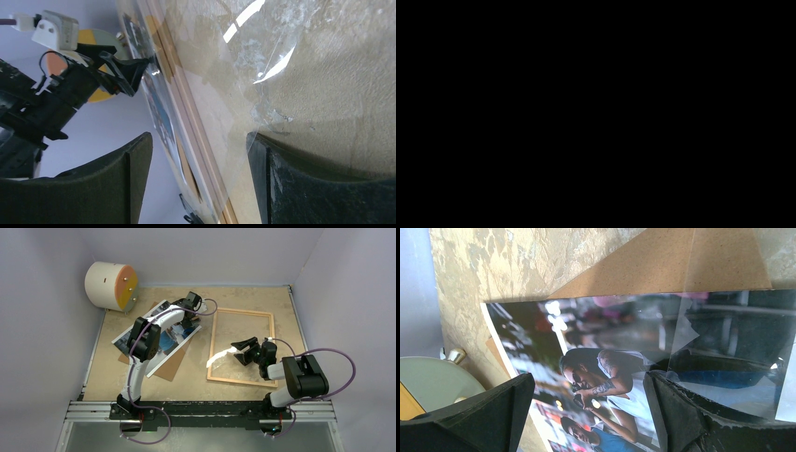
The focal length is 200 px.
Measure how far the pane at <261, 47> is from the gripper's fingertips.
7.4 centimetres.
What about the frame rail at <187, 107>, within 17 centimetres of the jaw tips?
Yep.
